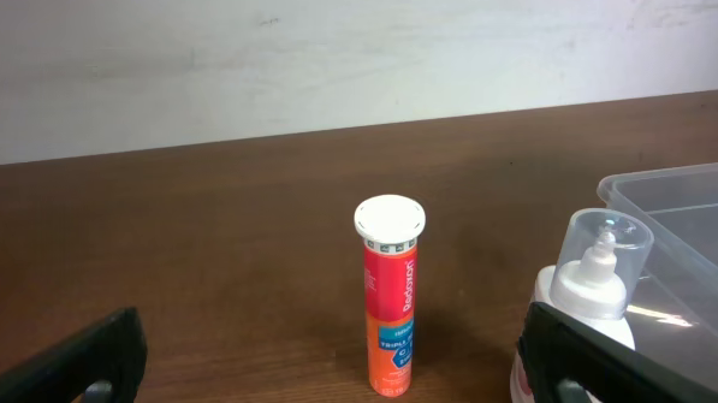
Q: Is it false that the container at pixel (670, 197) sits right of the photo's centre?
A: No.
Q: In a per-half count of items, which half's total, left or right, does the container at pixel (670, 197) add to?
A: Right.
